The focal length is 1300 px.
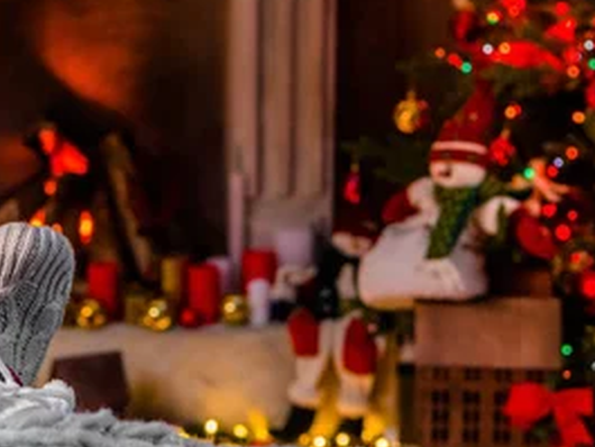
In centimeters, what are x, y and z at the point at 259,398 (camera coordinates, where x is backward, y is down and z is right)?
(-298, 40, -9)

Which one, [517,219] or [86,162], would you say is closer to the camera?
[517,219]

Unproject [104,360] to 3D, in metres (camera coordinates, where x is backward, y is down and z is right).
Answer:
(-2.77, 0.29, -0.41)

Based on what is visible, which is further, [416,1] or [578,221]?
[416,1]

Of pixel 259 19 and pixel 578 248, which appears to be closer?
pixel 578 248

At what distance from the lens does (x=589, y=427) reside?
8.78 feet

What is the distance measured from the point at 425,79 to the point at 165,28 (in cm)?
76

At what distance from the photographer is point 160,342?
118 inches

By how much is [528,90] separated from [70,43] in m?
1.23

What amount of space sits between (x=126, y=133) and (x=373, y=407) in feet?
2.92

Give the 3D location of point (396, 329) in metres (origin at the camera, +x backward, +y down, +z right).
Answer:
(-2.74, 0.22, 0.20)

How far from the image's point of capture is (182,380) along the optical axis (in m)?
2.98

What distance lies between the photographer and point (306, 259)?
310 cm

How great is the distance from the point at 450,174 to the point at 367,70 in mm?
781

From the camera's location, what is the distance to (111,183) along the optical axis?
10.3ft

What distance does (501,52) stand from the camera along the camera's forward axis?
2525 millimetres

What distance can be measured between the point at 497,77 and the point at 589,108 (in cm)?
19

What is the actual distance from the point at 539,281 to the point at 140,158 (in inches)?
42.8

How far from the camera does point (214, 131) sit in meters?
3.25

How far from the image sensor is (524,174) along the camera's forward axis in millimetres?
2564

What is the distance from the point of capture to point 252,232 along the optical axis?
313cm
